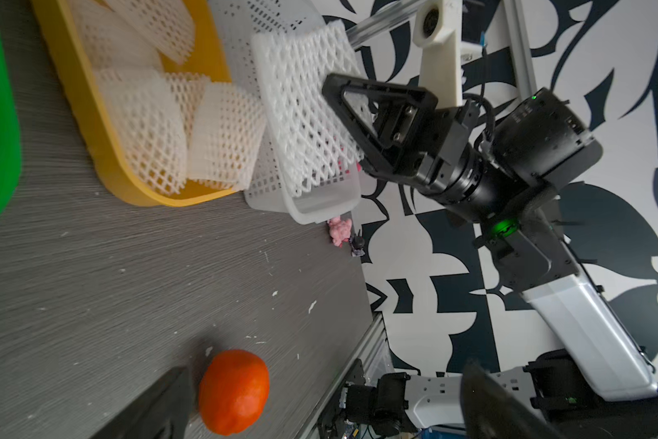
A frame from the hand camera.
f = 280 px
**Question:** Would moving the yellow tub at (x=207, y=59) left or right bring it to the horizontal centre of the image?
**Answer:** right

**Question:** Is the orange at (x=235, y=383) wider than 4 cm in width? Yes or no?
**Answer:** Yes

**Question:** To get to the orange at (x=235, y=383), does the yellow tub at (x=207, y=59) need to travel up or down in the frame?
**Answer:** down

